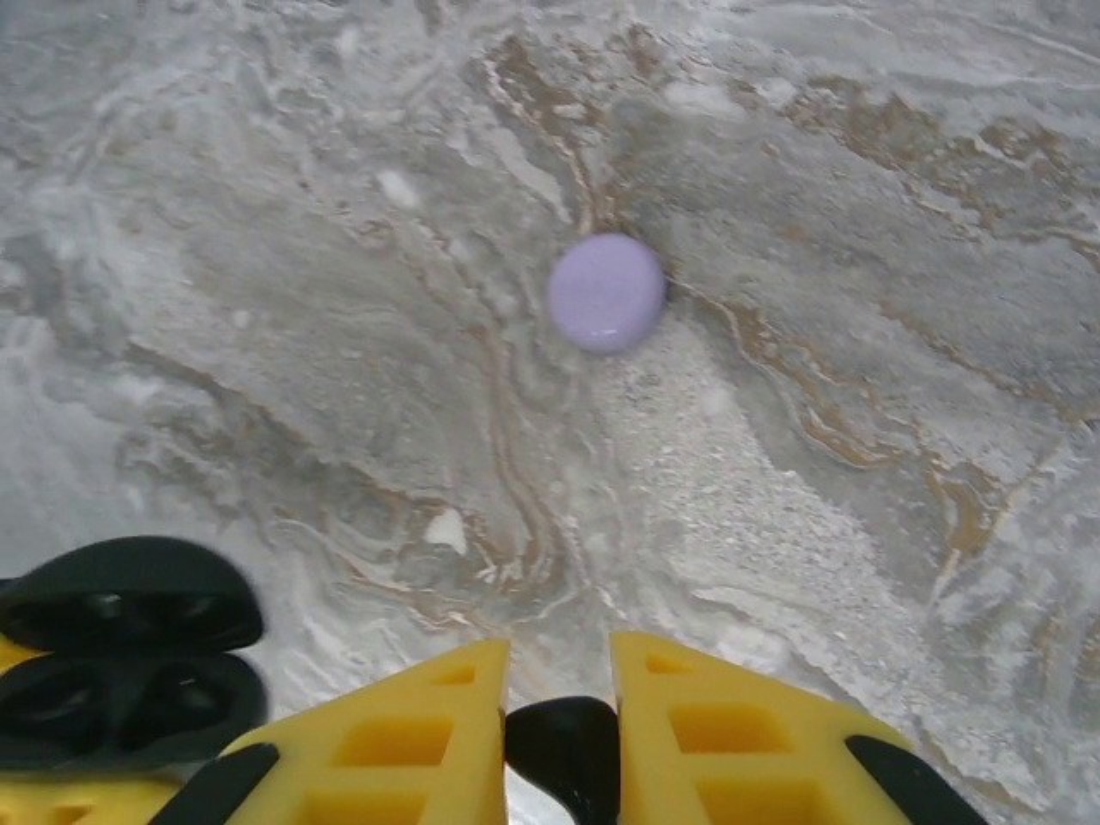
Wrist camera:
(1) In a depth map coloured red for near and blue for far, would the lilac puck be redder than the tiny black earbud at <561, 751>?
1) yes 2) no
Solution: 2
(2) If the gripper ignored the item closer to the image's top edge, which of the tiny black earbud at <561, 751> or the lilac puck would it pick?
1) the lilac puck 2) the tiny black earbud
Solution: 2
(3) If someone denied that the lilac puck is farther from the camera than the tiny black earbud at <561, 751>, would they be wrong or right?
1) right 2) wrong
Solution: 2
